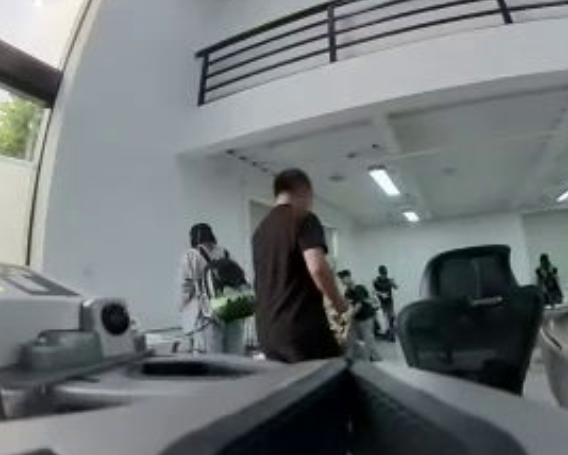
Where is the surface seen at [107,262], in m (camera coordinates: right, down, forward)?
(-1.325, 0.264, 2.370)

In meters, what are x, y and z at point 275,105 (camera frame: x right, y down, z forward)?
(-0.093, -1.003, 2.583)

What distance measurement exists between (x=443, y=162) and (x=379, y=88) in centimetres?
180.8

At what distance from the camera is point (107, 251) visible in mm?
2383

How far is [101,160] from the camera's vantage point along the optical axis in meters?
2.375

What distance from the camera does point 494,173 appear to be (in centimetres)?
357.2

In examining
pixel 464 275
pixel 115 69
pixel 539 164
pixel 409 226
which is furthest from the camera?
pixel 409 226

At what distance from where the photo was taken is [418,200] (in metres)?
4.221

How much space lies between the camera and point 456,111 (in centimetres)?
244.6

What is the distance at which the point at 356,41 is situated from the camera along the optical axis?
2.406 metres

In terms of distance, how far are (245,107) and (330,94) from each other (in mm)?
798

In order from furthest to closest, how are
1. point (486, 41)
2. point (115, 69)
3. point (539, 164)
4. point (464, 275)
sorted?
point (539, 164) → point (115, 69) → point (486, 41) → point (464, 275)

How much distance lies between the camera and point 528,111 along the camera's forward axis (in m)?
2.252

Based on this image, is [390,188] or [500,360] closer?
[500,360]

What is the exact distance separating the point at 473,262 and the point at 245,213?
10.588 ft

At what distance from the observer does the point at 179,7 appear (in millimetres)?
2993

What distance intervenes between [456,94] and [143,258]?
272.3cm

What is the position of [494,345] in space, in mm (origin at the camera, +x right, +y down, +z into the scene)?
(633, 380, 830)

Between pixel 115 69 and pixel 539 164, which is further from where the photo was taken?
pixel 539 164

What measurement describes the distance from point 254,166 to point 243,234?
0.866 metres

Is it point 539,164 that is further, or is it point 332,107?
point 539,164

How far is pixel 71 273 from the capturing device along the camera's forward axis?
212.4 cm

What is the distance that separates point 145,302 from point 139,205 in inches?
31.15
